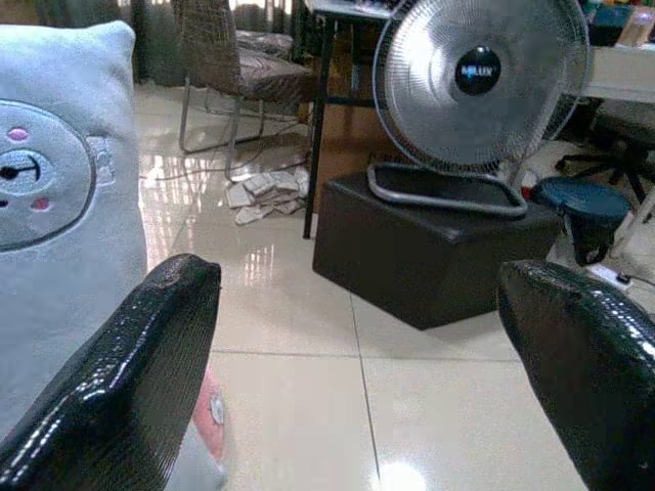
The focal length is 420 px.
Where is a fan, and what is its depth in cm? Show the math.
Position in the image: (480, 86)
Endpoints: (375, 100), (572, 109)
Size in the image = √((572 - 375)² + (109 - 100)²) = 197 px
Physical size ≈ 42.8 cm
Distance = focal length × physical size / size in the image = 420 × 42.8 / 197 = 91.2 cm
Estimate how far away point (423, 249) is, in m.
0.95
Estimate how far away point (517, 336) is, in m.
0.09
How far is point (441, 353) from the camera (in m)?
1.02
